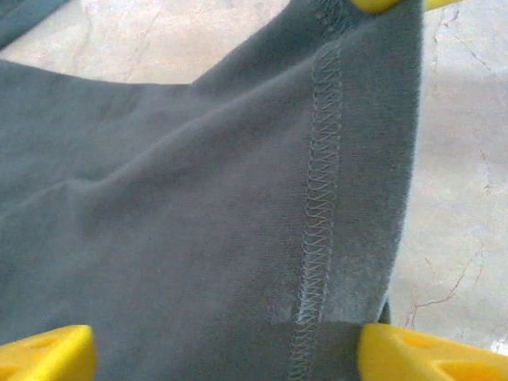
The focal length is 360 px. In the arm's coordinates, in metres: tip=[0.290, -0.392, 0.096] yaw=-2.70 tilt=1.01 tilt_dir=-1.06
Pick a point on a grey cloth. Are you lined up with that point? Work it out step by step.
Grey cloth: at (162, 245)
Where the gripper would land if lowered straight down: (235, 360)
Error right in the image ≈ -0.034 m
Error up in the image ≈ 0.052 m
Image right, in the arm's axes = (cos(yaw), sin(yaw)) = (cos(-2.70), sin(-2.70)) = (-0.904, -0.427)
Image up, in the arm's axes = (-sin(yaw), cos(yaw)) = (0.427, -0.904)
Move = error right × image right + error up × image up = -0.034 × (-0.904, -0.427) + 0.052 × (0.427, -0.904) = (0.053, -0.032) m
Target = tip + move = (0.290, -0.392) + (0.053, -0.032) = (0.343, -0.424) m
Distance to move = √(0.053² + (-0.032)²) = 0.062 m
Lined up (within 0.02 m)? 0.062 ≥ 0.02, so no
